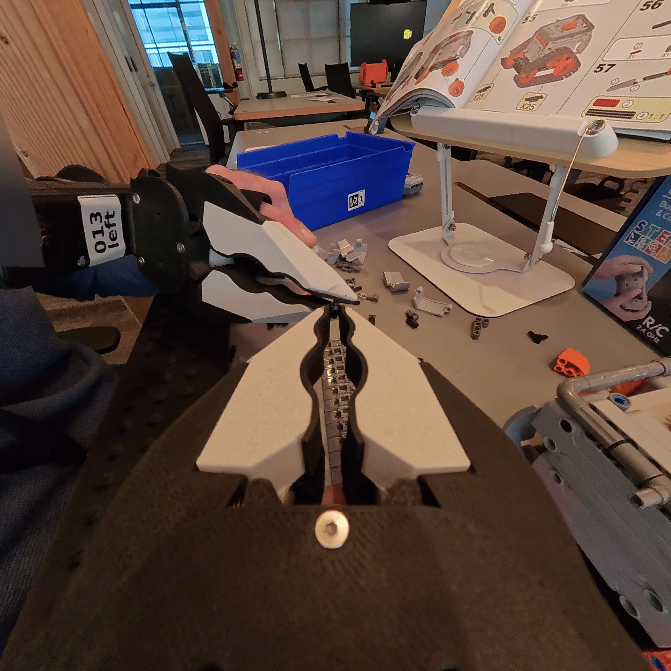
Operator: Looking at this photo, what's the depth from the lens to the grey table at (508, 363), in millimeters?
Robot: Looks like 281mm.
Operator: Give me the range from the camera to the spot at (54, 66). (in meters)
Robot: Roughly 0.466m.
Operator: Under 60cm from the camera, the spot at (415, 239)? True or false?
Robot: true
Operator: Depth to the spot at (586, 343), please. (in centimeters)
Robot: I'd say 29.4cm.
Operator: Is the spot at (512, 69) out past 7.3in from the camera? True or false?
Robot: true
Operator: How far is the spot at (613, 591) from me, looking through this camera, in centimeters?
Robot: I'd say 13.5cm.
